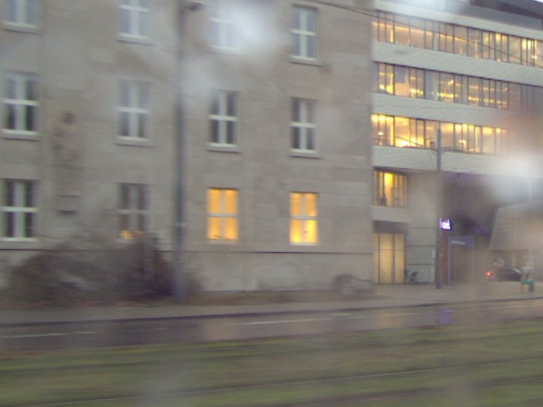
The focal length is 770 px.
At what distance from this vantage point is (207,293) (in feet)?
81.5

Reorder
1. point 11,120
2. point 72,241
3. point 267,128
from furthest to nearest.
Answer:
point 11,120 → point 267,128 → point 72,241

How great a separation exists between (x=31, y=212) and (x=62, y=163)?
6.61m

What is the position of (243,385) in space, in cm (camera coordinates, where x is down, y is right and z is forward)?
(181, -28, 788)

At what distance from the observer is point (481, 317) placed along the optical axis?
17.8 meters

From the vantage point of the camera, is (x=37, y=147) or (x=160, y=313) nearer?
(x=160, y=313)

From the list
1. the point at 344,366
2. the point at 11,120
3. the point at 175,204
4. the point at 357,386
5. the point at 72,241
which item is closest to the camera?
the point at 357,386

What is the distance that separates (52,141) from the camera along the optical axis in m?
26.9

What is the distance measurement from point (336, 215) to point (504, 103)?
35076 mm

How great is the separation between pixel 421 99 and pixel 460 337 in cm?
4615

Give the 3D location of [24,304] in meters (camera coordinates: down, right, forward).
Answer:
(2.67, -6.65, 21.47)

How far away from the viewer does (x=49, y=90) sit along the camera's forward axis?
2699cm

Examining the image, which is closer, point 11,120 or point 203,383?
point 203,383

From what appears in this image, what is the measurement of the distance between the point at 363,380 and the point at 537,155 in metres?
57.8

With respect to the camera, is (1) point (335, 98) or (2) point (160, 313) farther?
(1) point (335, 98)

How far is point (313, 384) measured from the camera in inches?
315

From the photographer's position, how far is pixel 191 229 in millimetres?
28338

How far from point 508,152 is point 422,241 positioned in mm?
10212

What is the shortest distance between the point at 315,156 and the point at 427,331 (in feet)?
54.3

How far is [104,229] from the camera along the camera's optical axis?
27.4 m

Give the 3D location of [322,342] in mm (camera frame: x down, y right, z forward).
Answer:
(2128, 837, 12116)

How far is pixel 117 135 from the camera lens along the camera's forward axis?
27.6m

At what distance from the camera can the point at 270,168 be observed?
29.6 m
